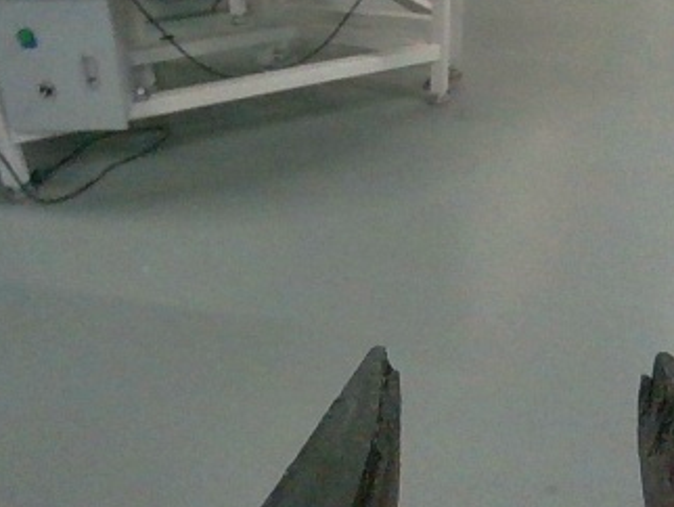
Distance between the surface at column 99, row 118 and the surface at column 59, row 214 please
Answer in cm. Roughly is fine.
24 cm
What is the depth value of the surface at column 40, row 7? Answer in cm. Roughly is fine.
177 cm
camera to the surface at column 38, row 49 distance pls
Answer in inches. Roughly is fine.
72 in
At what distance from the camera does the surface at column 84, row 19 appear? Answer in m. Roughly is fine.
1.79 m
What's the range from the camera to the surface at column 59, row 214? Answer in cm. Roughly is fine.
198 cm
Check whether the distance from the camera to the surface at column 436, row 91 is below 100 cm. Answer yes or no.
No
